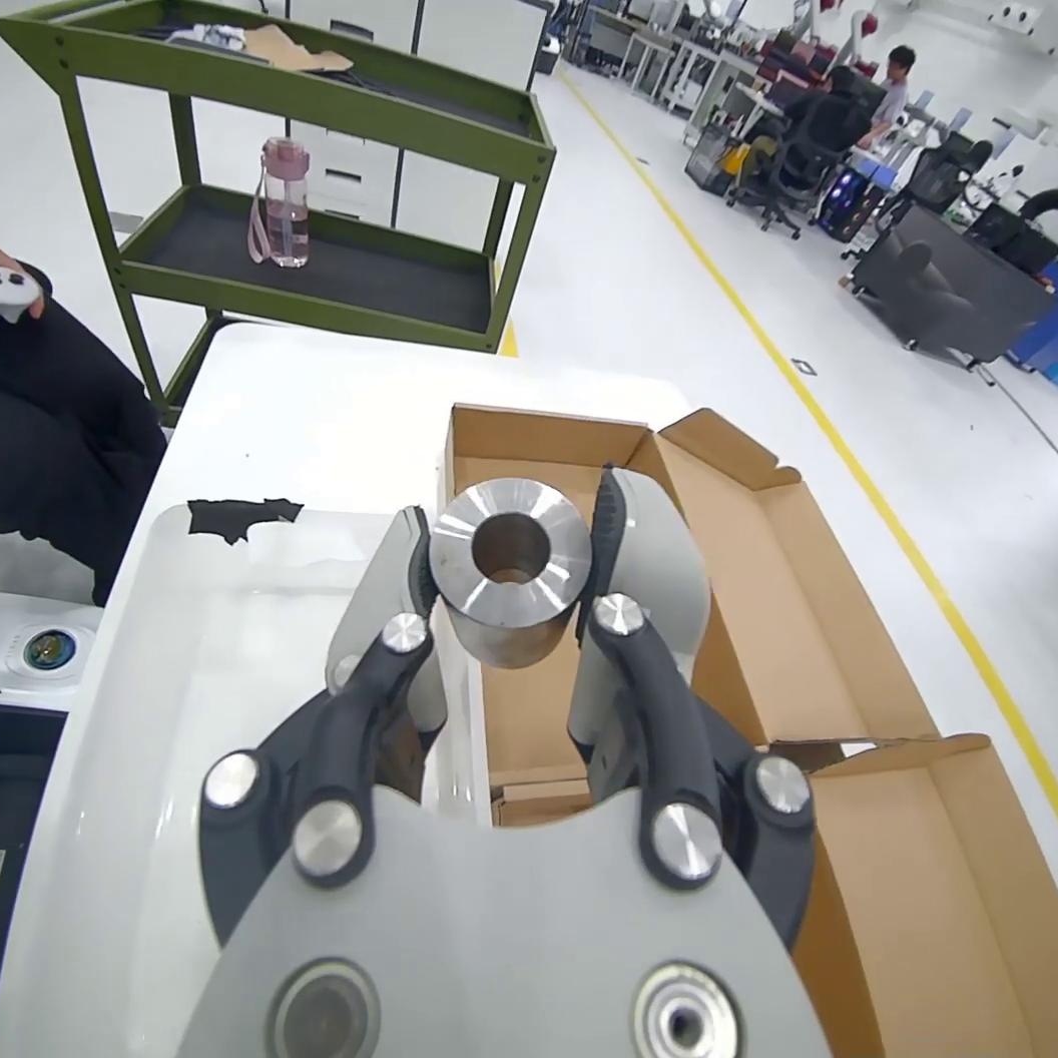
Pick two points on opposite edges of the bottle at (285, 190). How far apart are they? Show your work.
True size ≈ 21.5 cm
Edges: (285, 137), (285, 267)
Size in pixels = 267 - 137 = 130 px
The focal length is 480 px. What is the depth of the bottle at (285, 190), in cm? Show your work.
Distance from the camera = focal length · true size / size in pixels = 480 · 21.5 / 130 = 79.4 cm
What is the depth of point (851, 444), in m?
1.879
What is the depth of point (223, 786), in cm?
6.5
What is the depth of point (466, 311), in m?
0.971
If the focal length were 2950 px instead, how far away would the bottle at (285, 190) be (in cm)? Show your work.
Distance from the camera = focal length · true size / size in pixels = 2950 · 21.5 / 130 = 487.9 cm
